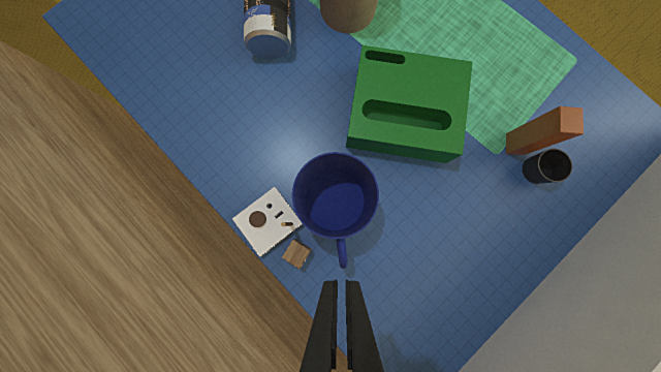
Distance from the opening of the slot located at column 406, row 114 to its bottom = 0.033 meters
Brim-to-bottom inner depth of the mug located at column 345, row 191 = 0.089 meters
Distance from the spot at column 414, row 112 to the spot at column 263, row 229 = 0.265 meters
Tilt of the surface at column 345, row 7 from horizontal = 89°
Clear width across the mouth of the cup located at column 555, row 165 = 0.043 meters
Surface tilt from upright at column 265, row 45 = 0°
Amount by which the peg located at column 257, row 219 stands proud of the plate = 0.006 meters
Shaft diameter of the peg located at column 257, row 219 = 0.023 meters
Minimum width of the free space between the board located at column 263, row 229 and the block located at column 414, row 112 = 0.117 meters
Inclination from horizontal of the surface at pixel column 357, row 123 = 0°
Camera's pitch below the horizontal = 83°
